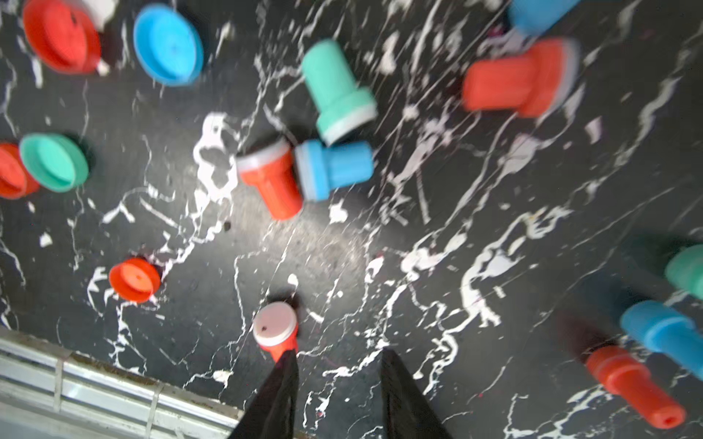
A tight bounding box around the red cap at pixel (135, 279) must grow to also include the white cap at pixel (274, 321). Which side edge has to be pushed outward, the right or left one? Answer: right
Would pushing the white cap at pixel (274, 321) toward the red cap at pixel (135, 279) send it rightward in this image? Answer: no
